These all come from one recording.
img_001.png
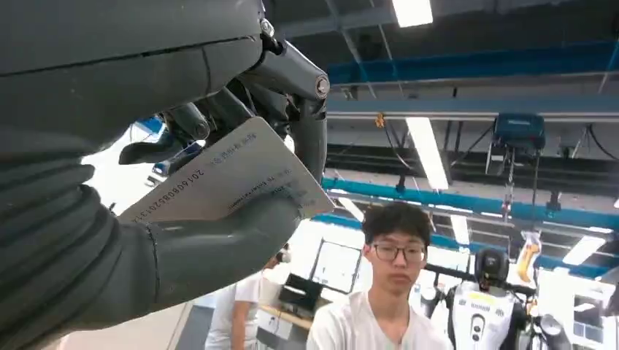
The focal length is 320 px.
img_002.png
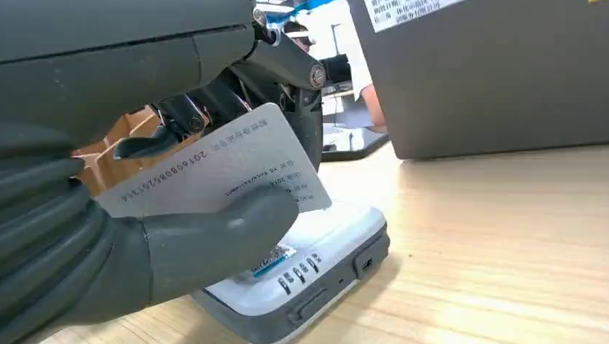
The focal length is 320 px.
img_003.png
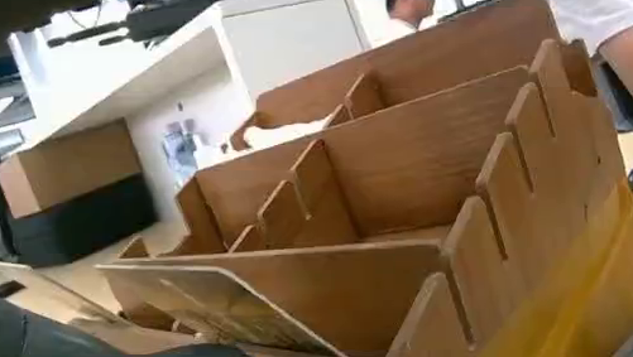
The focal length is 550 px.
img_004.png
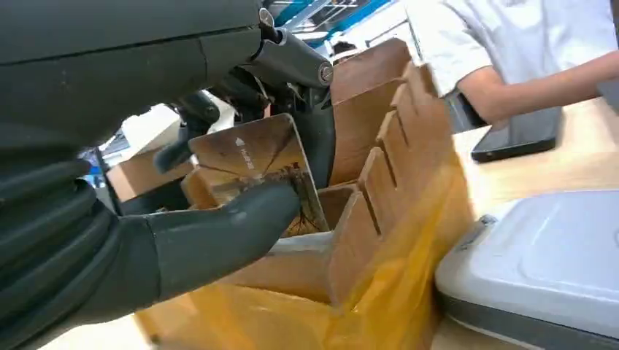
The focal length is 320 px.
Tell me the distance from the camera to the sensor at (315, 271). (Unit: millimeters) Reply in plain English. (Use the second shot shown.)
From where the picture was taken, the sensor at (315, 271) is about 127 millimetres away.
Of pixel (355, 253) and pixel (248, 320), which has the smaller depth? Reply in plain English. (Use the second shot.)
Looking at pixel (355, 253) and pixel (248, 320), what sits nearer the lens is pixel (248, 320).
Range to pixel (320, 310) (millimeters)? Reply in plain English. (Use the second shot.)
Pixel (320, 310) appears at a camera distance of 127 millimetres.
